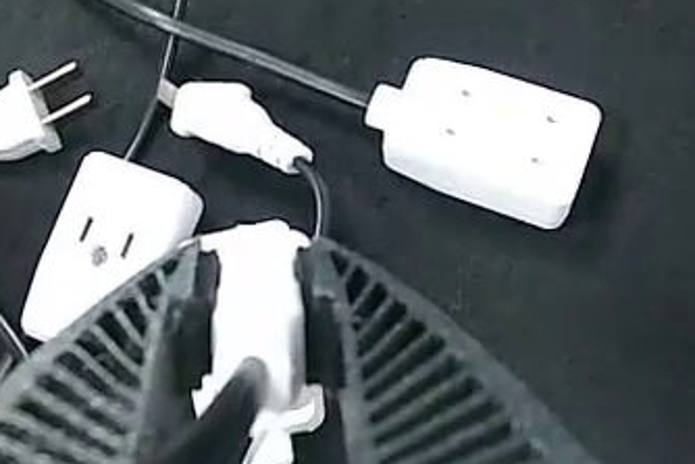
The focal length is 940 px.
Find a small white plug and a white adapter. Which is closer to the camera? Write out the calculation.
Small white plug: pixel (11, 125), depth ≈ 26.2 cm
White adapter: pixel (496, 140), depth ≈ 22.5 cm
Compare the depths: 22.5 < 26.2
Answer: white adapter
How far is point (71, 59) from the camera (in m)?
0.28
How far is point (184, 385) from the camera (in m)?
0.12
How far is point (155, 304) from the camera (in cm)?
12.0
